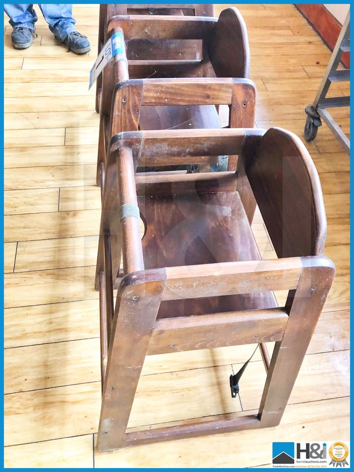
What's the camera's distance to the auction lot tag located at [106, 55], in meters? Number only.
1.827
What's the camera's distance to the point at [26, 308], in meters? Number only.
2.105
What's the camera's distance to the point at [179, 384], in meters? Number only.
1.973
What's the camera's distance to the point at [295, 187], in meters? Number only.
1.505
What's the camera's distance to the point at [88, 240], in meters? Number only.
2.300
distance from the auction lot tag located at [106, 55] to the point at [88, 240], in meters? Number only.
0.676
